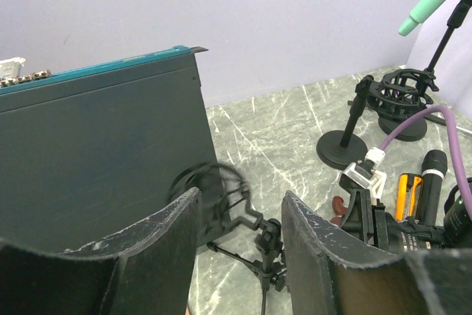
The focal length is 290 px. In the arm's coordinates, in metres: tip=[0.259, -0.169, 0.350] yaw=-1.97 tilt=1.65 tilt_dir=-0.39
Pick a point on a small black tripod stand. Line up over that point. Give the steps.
Small black tripod stand: at (269, 270)
Spot straight below the gripper: below the image
Error right in the image ≈ 0.033 m
Error up in the image ≈ 0.065 m
Image right, in the arm's axes = (cos(yaw), sin(yaw)) = (cos(-1.97), sin(-1.97)) = (-0.389, -0.921)
Image up, in the arm's axes = (-sin(yaw), cos(yaw)) = (0.921, -0.389)
Move = error right · image right + error up · image up = 0.033 · (-0.389, -0.921) + 0.065 · (0.921, -0.389) = (0.047, -0.056) m
New position = tip + move = (0.259, -0.169) + (0.047, -0.056) = (0.306, -0.225) m
Distance to move = √(0.047² + (-0.056)²) = 0.073 m
Lined up already (within 0.02 m)? 0.073 ≥ 0.02, so no
